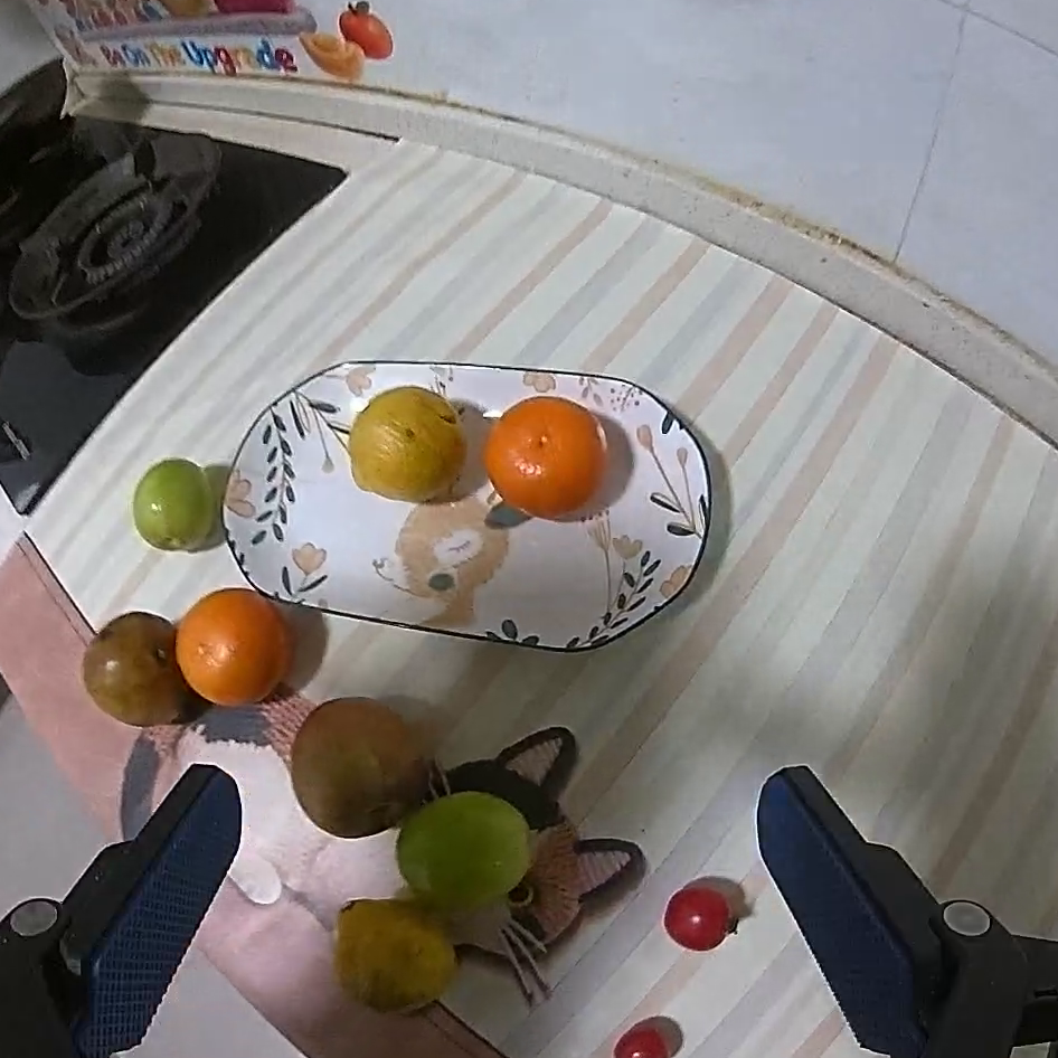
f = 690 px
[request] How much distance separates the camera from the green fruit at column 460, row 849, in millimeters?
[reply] Somewhere near 281 millimeters.
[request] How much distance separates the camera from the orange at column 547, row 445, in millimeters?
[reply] Somewhere near 330 millimeters.
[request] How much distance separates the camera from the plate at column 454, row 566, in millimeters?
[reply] Somewhere near 369 millimeters.
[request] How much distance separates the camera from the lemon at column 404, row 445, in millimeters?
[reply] Somewhere near 337 millimeters.
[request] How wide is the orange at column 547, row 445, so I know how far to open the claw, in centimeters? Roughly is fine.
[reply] About 6 centimeters.
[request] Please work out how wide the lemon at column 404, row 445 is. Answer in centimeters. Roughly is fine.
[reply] 6 centimeters, roughly.
